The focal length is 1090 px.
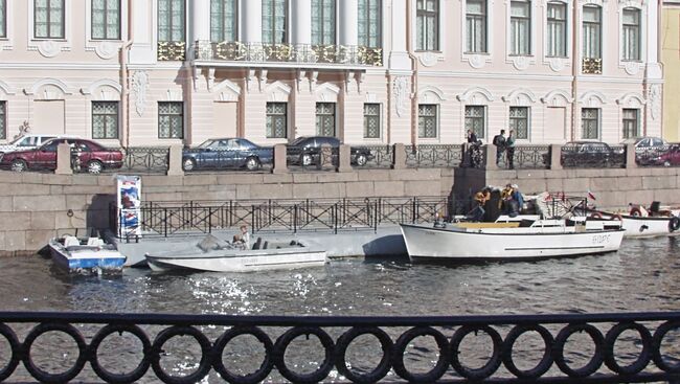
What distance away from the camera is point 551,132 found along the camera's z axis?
4056 centimetres

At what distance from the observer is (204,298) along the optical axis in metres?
20.9

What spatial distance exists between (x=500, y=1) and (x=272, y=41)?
8.84 meters

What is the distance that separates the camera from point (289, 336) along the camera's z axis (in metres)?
6.74

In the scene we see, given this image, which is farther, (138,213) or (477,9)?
(477,9)

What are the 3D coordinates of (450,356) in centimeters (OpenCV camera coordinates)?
(70, 104, 686)

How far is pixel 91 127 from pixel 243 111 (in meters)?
4.92

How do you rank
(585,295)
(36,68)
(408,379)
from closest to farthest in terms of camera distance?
(408,379) < (585,295) < (36,68)

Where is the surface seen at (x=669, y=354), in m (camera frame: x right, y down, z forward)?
(4.14, 2.04, 13.68)

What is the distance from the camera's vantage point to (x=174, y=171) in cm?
2823

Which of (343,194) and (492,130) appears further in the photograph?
(492,130)

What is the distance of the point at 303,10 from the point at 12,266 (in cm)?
1503

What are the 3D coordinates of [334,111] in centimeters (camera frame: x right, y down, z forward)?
(-20, -277, 3738)

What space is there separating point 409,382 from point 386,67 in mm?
30981

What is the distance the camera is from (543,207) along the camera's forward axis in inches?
1124

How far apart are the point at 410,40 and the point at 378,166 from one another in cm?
747

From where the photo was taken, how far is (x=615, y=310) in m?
19.8

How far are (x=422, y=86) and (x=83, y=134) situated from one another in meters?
11.8

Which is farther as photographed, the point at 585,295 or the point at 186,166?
the point at 186,166

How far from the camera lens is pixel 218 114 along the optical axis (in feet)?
117

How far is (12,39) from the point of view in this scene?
3328cm

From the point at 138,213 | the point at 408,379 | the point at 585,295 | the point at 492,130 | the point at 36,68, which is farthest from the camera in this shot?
the point at 492,130

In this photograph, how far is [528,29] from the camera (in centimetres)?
3991
